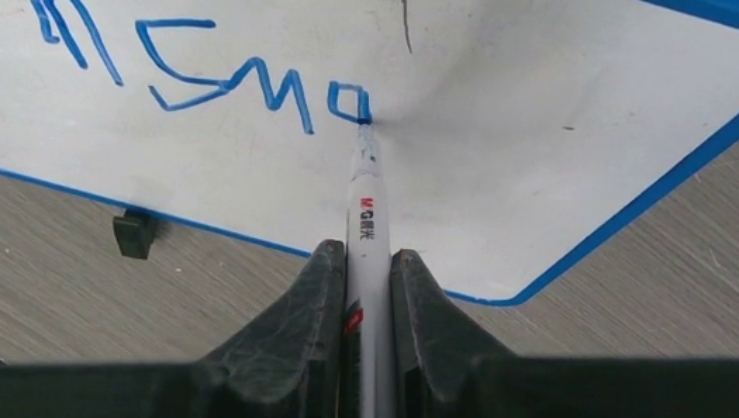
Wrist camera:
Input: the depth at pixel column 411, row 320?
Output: 0.095 meters
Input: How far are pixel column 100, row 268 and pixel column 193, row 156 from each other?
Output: 0.136 meters
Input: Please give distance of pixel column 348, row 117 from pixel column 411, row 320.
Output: 0.101 meters
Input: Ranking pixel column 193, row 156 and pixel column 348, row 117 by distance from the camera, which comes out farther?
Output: pixel column 193, row 156
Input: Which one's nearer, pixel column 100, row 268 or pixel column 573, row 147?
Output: pixel column 573, row 147
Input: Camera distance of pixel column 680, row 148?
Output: 0.158 meters
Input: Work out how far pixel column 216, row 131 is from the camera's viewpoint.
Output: 0.213 meters
